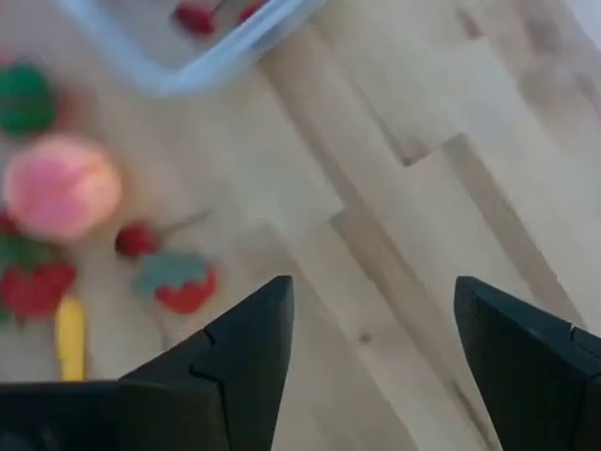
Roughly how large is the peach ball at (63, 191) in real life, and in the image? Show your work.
True span ≈ 5.1 cm
Edges: (34, 144), (89, 232)
Span in the image = √((89 − 34)² + (232 − 144)²) = 104 px
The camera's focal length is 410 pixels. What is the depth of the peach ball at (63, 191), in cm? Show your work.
Distance from the camera = focal length × true span / span in the image = 410 × 5.1 / 104 = 20.1 cm
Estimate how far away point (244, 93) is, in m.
0.25
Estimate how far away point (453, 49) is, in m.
0.26
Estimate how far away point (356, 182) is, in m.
0.25
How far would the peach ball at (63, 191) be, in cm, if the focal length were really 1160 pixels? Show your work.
Distance from the camera = focal length × true span / span in the image = 1160 × 5.1 / 104 = 56.9 cm
